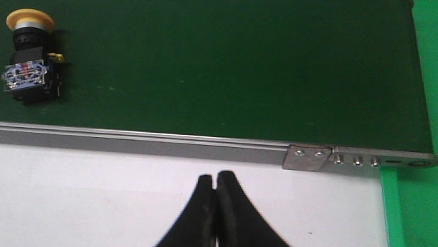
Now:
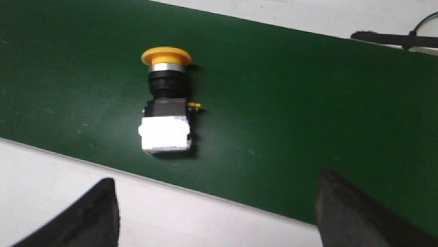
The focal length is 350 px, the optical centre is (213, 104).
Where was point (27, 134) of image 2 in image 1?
[1, 112]
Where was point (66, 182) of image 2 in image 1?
[43, 167]
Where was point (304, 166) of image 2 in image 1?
[255, 98]
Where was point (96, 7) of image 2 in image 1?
[55, 0]
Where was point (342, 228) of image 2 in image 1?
on the gripper
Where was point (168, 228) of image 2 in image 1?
[145, 191]
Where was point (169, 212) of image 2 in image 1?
[144, 177]
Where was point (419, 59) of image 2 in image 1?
[336, 2]
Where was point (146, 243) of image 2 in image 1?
[126, 208]
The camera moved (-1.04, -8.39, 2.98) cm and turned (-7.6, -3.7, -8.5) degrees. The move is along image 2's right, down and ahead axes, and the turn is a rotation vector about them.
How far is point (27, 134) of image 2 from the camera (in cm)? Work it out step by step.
In image 1: (1, 112)
Lens distortion: small
Corrected for the turn = (1, 112) rotated by (7.6, 3.7, 8.5) degrees = (33, 37)
Parallax in y = 37 − 134 = -97 px
Pixels from centre = 37 − 104 = -67 px
Depth = (focal length × move down − pixels from centre × move ahead) ÷ parallax = (350 × (-8.39) − (-67) × 2.98) ÷ (-97) = (-2936.5 − (-199.66)) ÷ (-97) = -2736.84 ÷ (-97) = 28.2 cm
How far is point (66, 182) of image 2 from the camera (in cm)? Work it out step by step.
In image 1: (43, 167)
Lens distortion: small
Corrected for the turn = (43, 167) rotated by (7.6, 3.7, 8.5) degrees = (68, 96)
Parallax in y = 96 − 182 = -86 px
Pixels from centre = 96 − 104 = -8 px
Depth = (focal length × move down − pixels from centre × move ahead) ÷ parallax = (350 × (-8.39) − (-8) × 2.98) ÷ (-86) = (-2936.5 − (-23.84)) ÷ (-86) = -2912.66 ÷ (-86) = 33.9 cm
